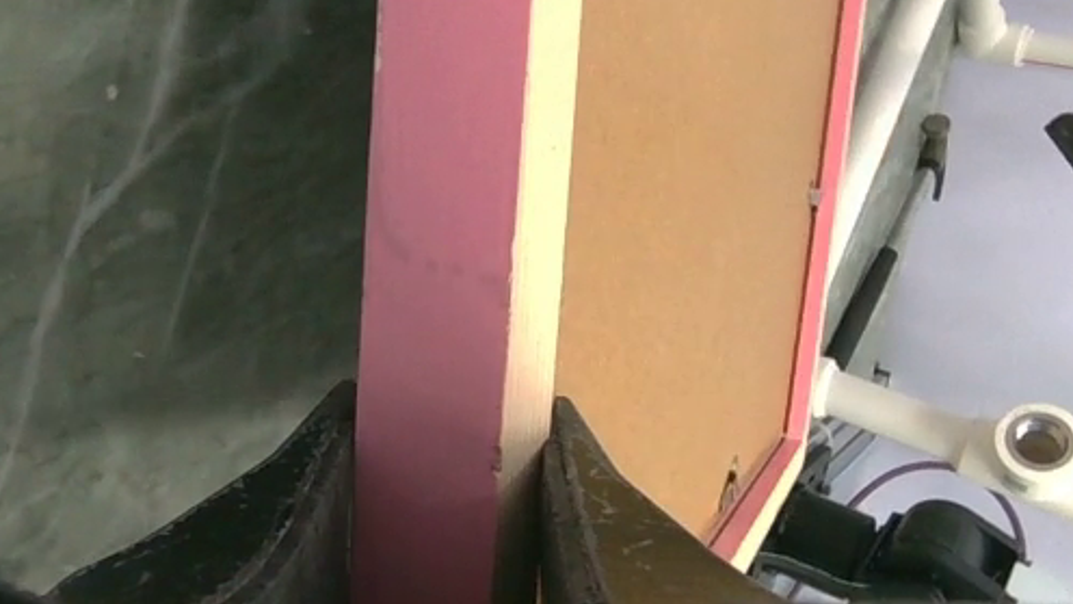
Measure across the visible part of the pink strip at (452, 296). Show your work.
Actual span ≈ 1.8 cm
Edges: (365, 292), (510, 299)
Apparent span = sqrt((510 - 365)^2 + (299 - 292)^2) = 145 px
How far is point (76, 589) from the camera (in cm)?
7.2
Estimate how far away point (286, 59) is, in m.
0.217
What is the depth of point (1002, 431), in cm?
42.6
